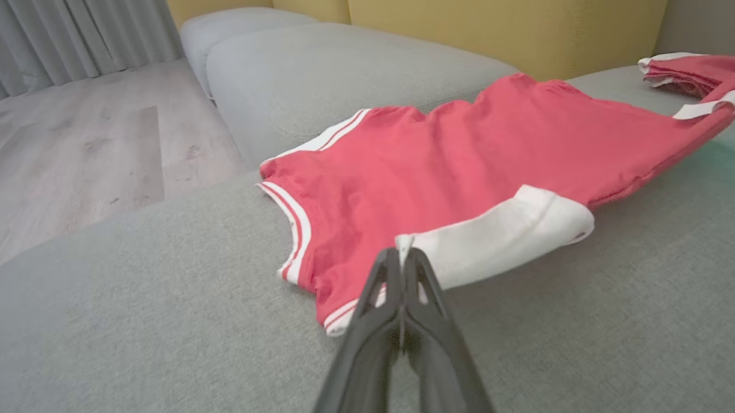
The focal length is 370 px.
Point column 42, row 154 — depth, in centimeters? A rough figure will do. 167 centimeters
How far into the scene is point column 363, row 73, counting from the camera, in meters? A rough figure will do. 0.74 meters
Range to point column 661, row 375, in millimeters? 167 millimeters
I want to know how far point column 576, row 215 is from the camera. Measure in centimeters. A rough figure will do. 17 centimeters
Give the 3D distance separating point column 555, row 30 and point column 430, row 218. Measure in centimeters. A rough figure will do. 67 centimeters
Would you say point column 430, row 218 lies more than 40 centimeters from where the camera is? No
